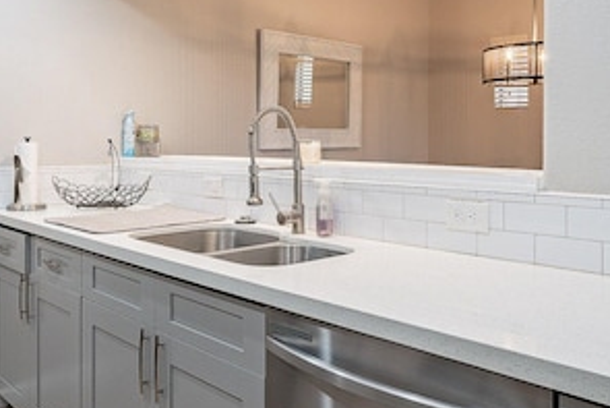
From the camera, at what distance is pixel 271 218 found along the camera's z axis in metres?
2.40

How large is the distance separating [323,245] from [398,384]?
85cm

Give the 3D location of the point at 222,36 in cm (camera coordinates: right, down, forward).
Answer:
(-53, -106, 363)

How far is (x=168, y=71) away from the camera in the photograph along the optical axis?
3.39 m

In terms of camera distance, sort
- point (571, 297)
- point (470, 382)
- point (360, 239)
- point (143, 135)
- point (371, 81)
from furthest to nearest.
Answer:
1. point (371, 81)
2. point (143, 135)
3. point (360, 239)
4. point (571, 297)
5. point (470, 382)

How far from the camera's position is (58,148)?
2.98m

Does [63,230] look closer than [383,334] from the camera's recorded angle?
No

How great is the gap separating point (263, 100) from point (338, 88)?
2.35 ft

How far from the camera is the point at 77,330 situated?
6.94 ft

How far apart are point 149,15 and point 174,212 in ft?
4.27

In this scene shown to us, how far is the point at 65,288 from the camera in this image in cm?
218

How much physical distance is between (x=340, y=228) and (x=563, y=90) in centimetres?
87

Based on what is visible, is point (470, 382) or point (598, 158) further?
point (598, 158)

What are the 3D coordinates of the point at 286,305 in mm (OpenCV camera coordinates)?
(-46, 219, 1342)

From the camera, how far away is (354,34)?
447 centimetres

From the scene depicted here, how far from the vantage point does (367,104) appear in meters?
4.61

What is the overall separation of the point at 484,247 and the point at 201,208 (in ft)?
4.53

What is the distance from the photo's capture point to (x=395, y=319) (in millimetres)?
1144

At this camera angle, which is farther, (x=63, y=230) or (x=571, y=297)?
(x=63, y=230)

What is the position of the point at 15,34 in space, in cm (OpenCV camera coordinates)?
(-143, -83, 277)

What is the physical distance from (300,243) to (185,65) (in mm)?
1847

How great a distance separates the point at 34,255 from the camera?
240 centimetres

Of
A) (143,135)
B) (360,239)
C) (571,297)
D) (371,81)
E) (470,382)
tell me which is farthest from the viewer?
(371,81)
